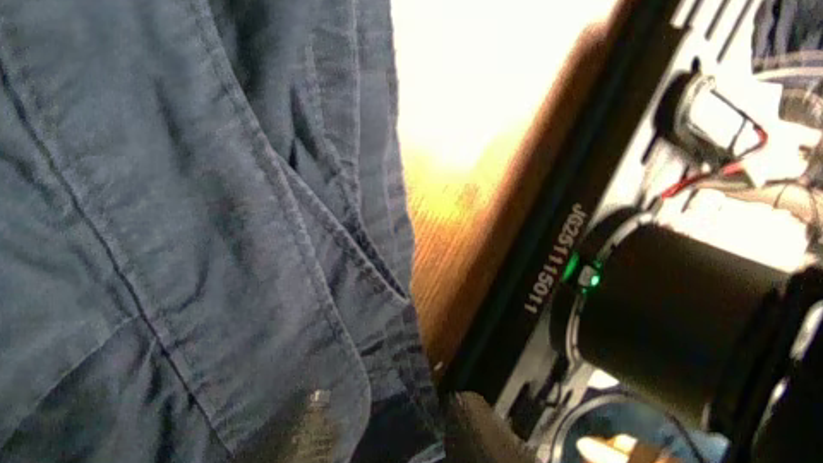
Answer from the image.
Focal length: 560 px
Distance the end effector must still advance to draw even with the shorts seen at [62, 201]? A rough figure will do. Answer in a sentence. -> The fingertips would draw even with the shorts seen at [62, 201] after a forward move of 4 cm.
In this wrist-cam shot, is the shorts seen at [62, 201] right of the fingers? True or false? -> false
